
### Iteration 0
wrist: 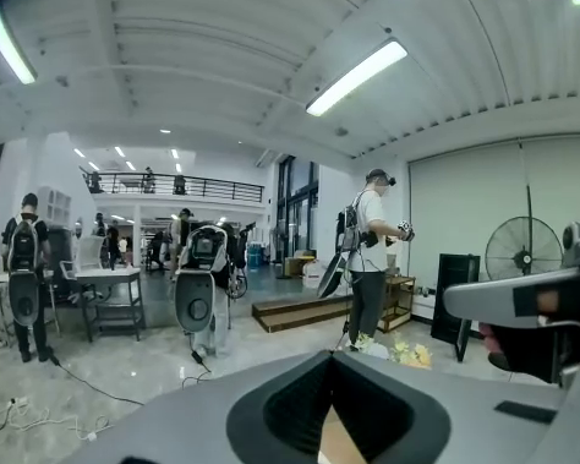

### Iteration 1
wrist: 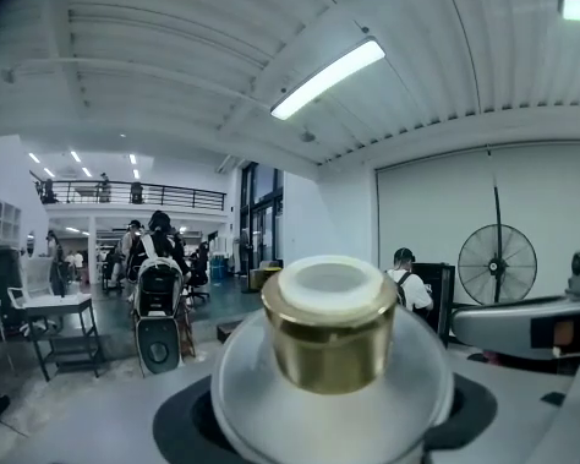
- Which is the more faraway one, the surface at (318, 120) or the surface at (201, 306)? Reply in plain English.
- Comparing the surface at (201, 306) and the surface at (318, 120), the more distant object is the surface at (201, 306).
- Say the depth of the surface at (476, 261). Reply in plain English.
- Seen from the camera, the surface at (476, 261) lies at a depth of 3.9 ft.
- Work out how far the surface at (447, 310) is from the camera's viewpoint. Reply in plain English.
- The scene depth at the surface at (447, 310) is 4.3 ft.
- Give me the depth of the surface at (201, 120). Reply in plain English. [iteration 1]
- Measured from the camera, the surface at (201, 120) is 7.5 ft away.
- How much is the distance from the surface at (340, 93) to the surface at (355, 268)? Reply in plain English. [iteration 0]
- The vector from the surface at (340, 93) to the surface at (355, 268) has a length of 5.5 ft.
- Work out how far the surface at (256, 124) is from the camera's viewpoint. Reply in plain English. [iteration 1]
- From the lens, the surface at (256, 124) is about 8.0 ft away.
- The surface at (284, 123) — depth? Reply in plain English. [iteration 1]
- The surface at (284, 123) lies at roughly 7.9 ft from the camera.
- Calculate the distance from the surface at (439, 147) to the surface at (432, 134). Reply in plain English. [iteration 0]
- The Euclidean distance from the surface at (439, 147) to the surface at (432, 134) measures 0.8 ft.
